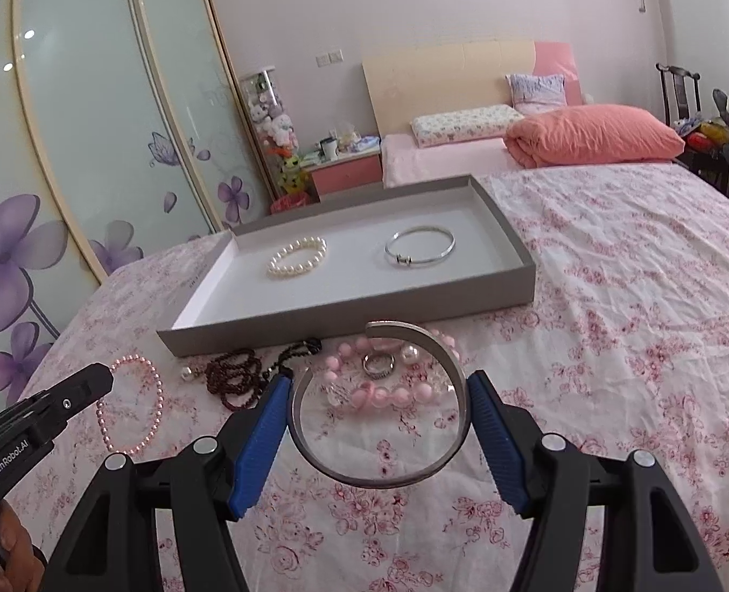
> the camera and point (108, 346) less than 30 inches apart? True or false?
True
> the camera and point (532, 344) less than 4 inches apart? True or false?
False
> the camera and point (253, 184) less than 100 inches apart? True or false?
True
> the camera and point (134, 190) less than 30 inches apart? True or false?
False
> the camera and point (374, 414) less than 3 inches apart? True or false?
False
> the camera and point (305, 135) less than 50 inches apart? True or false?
False
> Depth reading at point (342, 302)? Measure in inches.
8.9
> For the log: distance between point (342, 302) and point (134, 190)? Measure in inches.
52.2
